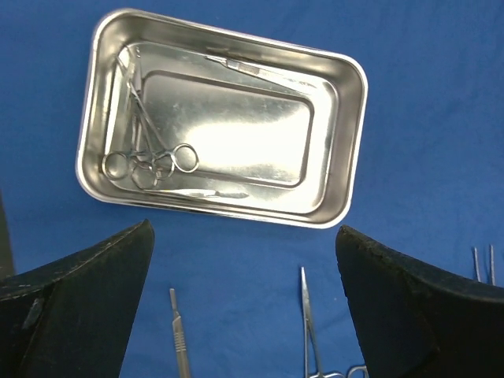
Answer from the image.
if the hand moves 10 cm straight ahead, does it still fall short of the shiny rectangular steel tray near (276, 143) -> Yes.
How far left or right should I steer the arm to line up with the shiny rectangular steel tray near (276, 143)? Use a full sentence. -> The TCP must translate sideways to align with the shiny rectangular steel tray near (276, 143), by 1.2 in right.
